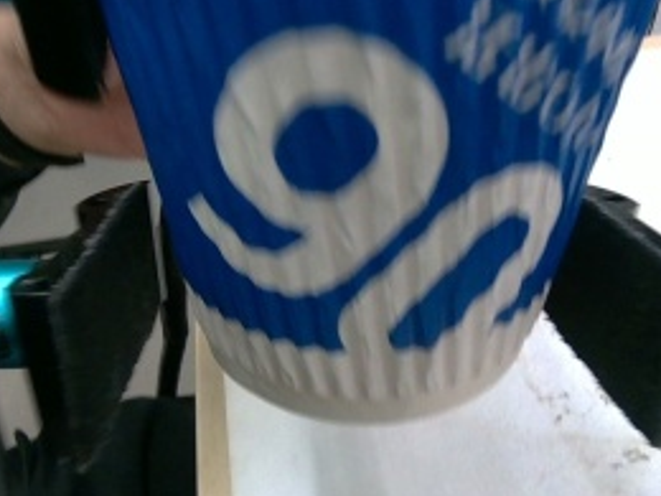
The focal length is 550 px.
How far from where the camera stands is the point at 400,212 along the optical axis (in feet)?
0.215

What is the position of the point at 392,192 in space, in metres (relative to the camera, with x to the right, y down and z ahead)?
(0.007, -0.006, 0.064)

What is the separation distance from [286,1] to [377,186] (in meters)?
0.022

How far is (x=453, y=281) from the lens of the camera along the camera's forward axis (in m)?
0.074

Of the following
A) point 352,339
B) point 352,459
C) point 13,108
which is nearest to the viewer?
point 352,339

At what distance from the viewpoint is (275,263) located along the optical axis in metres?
0.072

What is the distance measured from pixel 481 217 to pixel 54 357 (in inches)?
2.31

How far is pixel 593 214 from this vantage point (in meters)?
0.097

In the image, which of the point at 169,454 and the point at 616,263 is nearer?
the point at 616,263

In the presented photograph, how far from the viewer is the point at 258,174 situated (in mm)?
64

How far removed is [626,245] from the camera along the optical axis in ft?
0.292

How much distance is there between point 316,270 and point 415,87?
2.6 centimetres

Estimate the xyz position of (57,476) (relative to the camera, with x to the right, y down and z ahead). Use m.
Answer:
(-0.169, 0.141, 0.332)

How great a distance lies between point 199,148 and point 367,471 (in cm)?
19.7

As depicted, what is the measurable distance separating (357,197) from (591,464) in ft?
0.693

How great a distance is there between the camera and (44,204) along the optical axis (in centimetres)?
183.6

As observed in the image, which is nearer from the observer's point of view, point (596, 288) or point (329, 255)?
point (329, 255)

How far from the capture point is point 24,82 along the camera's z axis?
198 mm

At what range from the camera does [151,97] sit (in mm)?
68

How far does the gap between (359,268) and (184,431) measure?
34.8 cm

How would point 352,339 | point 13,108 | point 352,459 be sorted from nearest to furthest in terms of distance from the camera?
point 352,339 < point 13,108 < point 352,459

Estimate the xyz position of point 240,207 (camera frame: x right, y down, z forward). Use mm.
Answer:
(-11, -5, 67)

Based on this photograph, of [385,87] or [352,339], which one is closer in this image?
[385,87]
